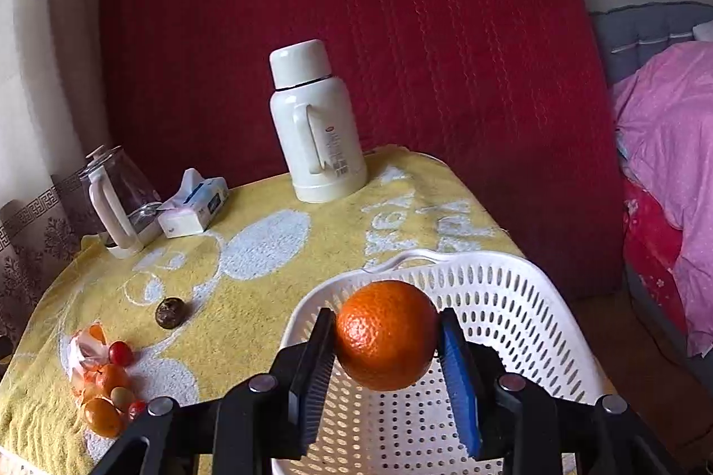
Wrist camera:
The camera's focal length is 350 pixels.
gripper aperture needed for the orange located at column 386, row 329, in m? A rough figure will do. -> ~0.03 metres.
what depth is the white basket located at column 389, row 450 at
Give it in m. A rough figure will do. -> ~0.19 metres.
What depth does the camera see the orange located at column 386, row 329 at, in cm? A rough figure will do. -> ~11 centimetres.
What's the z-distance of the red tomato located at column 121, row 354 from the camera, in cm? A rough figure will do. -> ~28 centimetres.
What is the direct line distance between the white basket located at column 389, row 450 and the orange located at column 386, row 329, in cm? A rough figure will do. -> ~14 centimetres.
